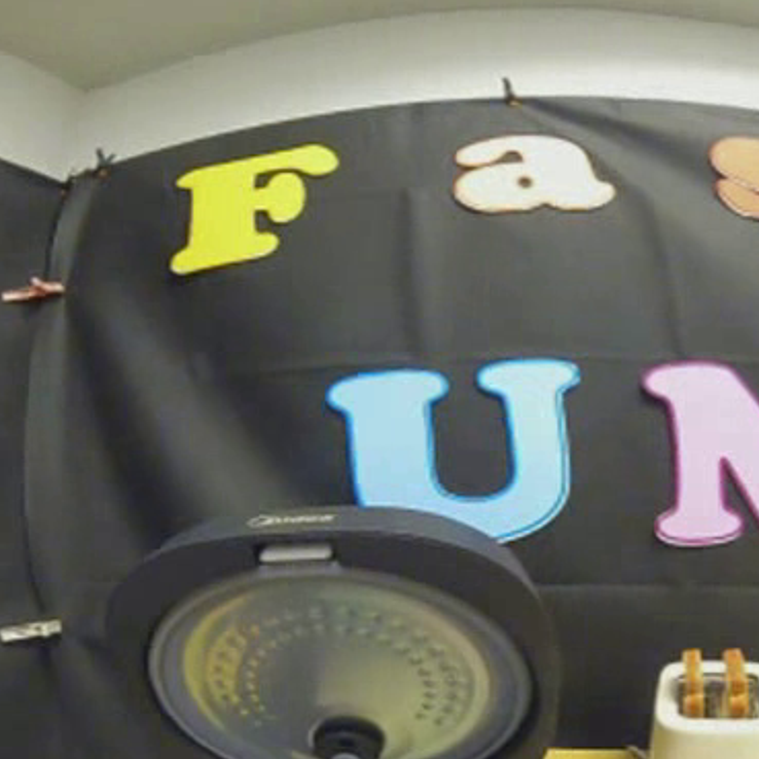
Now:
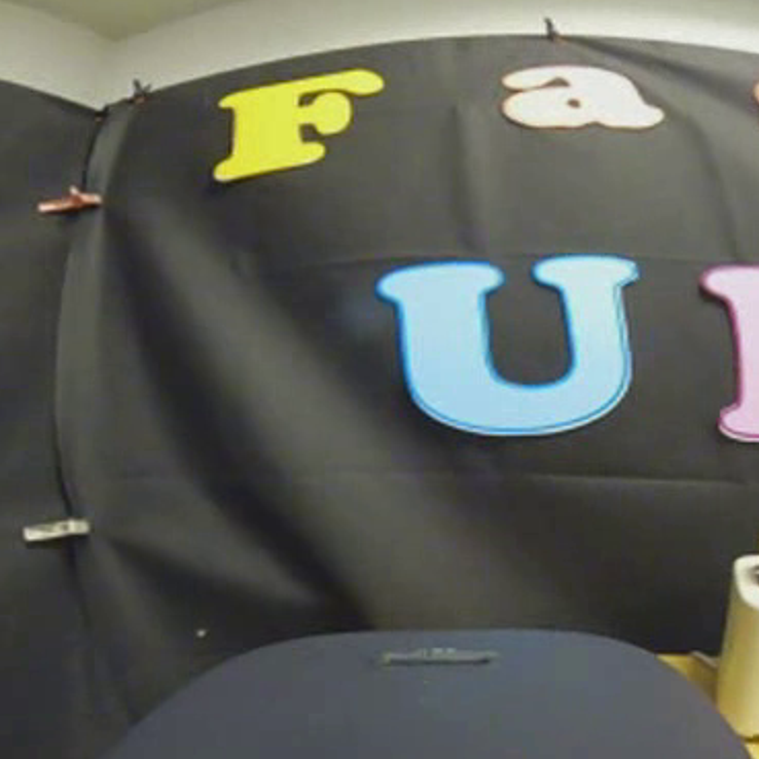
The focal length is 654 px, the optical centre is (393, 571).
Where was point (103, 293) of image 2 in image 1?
[68, 392]
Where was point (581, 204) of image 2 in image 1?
[527, 299]
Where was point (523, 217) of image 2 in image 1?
[469, 315]
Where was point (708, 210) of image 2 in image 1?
[653, 300]
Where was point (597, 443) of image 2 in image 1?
[537, 552]
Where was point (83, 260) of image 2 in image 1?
[47, 355]
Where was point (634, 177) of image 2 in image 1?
[581, 266]
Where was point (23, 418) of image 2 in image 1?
out of view
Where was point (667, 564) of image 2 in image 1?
[601, 665]
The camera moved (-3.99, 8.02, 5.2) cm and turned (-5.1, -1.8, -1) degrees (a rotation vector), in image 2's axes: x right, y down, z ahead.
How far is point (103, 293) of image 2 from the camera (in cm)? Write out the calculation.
Same point in image 1: (68, 392)
Lens distortion: too large to triangulate
Depth ≈ 85.8 cm
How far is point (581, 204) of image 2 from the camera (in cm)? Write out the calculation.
Same point in image 1: (527, 299)
Lens distortion: too large to triangulate
Depth ≈ 68.8 cm
